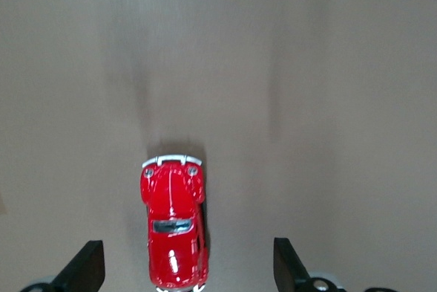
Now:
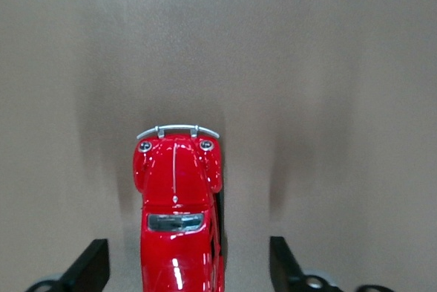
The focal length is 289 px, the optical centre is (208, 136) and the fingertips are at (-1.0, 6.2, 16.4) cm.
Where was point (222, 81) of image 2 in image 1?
[208, 120]
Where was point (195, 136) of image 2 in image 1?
[184, 164]
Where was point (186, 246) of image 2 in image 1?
[179, 242]
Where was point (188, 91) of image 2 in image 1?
[179, 130]
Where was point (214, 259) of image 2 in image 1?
[200, 250]
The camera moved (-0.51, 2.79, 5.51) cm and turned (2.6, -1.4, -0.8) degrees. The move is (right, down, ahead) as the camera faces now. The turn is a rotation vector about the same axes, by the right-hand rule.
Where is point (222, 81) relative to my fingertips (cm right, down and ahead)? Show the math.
Match in image 1: (208, 120)
Lens distortion: small
With the camera's turn undone = (208, 120) rotated by (-2.6, 1.4, 0.8) degrees = (215, 133)
Parallax in y = 133 - 81 = 52 px
Pixels from centre = 133 - 136 = -3 px
Depth = (focal length * move down - pixels from centre * move ahead) / parallax = (289 * 2.79 - (-3) * 5.51) / 52 = (806.31 - (-16.53)) / 52 = 822.84 / 52 = 15.8 cm
Right of the camera = (x - centre x) * depth / focal length = (222 - 208) * 15.8 / 289 = 0.8 cm
Down from the camera = (y - centre y) * depth / focal length = (81 - 136) * 15.8 / 289 = -3.0 cm
Offset = (right, down, depth) - fingertips = (0.8, -3.0, 15.8) - (-1.0, 6.2, 16.4) = (1.8, -9.2, -0.6) cm
Would closing now pinch that exact spot? no
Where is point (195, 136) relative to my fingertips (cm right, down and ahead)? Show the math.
Match in image 1: (184, 164)
Lens distortion: small
With the camera's turn undone = (184, 164) rotated by (-2.6, 1.4, 0.8) degrees = (191, 177)
Parallax in y = 177 - 136 = 41 px
Pixels from centre = 177 - 136 = 41 px
Depth = (focal length * move down - pixels from centre * move ahead) / parallax = (289 * 2.79 - 41 * 5.51) / 41 = (806.31 - 225.91) / 41 = 580.4 / 41 = 14.2 cm
Right of the camera = (x - centre x) * depth / focal length = (195 - 208) * 14.2 / 289 = -0.6 cm
Down from the camera = (y - centre y) * depth / focal length = (136 - 136) * 14.2 / 289 = 0.0 cm
Offset = (right, down, depth) - fingertips = (-0.6, 0.0, 14.2) - (-1.0, 6.2, 16.4) = (0.4, -6.2, -2.2) cm
Would closing now pinch that exact spot? no
